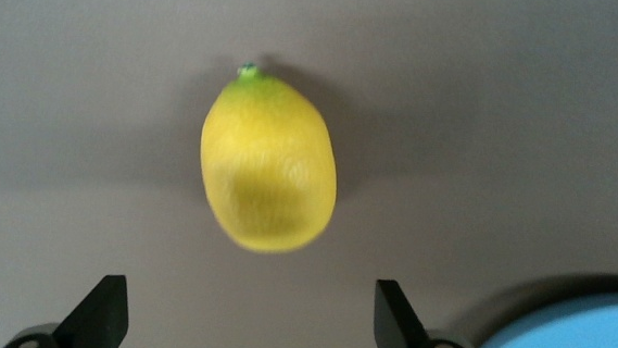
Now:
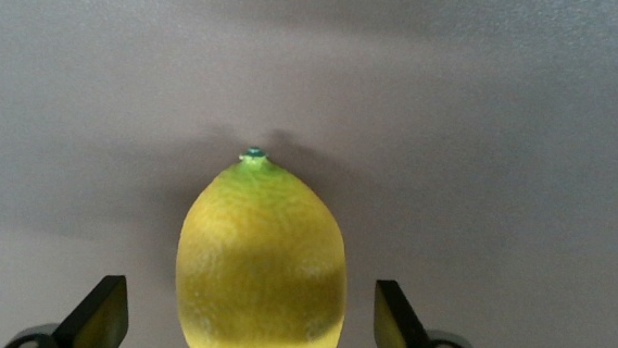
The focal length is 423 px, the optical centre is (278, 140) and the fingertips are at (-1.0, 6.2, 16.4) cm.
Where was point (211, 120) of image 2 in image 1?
[214, 51]
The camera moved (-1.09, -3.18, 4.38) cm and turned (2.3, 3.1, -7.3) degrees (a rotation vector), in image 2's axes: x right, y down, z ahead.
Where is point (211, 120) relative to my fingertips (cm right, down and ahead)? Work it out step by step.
Same point in image 1: (214, 51)
Lens distortion: small
Corrected for the turn = (214, 51) rotated by (-2.3, -3.1, 7.3) degrees = (202, 59)
Shift in y = 59 − 120 = -61 px
Pixels from centre = 59 − 140 = -81 px
Depth = (focal length × move down − pixels from centre × move ahead) / shift = (423 × (-3.18) − (-81) × 4.38) / (-61) = (-1345.14 − (-354.78)) / (-61) = -990.36 / (-61) = 16.2 cm
Right of the camera = (x − centre x) × depth / focal length = (211 − 278) × 16.2 / 423 = -2.6 cm
Down from the camera = (y − centre y) × depth / focal length = (120 − 140) × 16.2 / 423 = -0.8 cm
From the fingertips = (right, down, depth) − fingertips = (-2.6, -0.8, 16.2) − (-1.0, 6.2, 16.4) = (-1.6, -7.0, -0.2) cm
Would closing now pinch that exact spot? no
